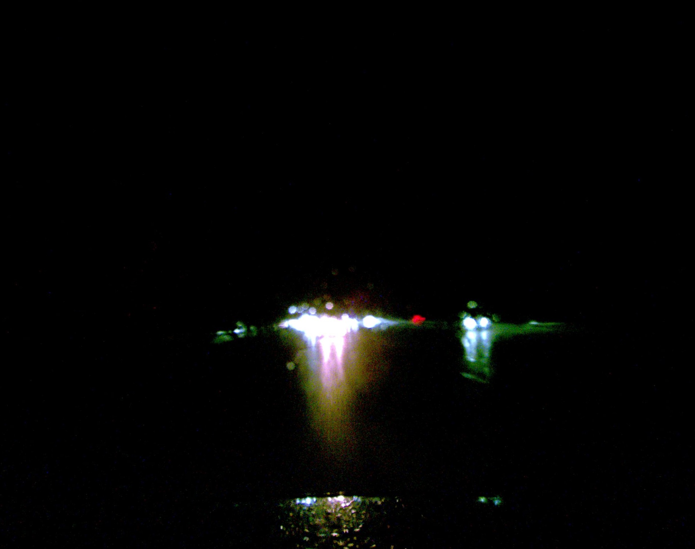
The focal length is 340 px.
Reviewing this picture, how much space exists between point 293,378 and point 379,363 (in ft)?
11.2

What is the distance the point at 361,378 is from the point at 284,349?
11.6 meters

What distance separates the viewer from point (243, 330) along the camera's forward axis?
30.7m

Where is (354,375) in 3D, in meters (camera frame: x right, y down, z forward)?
(0.21, 2.88, 9.64)

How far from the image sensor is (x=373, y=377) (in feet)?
30.4

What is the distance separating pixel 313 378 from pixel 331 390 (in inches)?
75.2

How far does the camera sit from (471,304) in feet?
9.58

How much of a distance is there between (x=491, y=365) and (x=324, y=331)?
2266cm

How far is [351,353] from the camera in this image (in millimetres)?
15522

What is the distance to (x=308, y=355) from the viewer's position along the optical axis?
51.4ft

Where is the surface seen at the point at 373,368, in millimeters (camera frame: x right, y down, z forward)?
(835, 2966, 10669)

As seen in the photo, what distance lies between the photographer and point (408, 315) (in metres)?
2.84

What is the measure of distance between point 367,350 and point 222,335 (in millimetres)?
11288

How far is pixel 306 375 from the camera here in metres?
10.2

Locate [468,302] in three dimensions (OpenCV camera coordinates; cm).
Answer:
(99, 23, 281)

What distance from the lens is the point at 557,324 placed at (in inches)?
948

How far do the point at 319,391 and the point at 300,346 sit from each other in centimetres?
1423

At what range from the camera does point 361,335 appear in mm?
28611
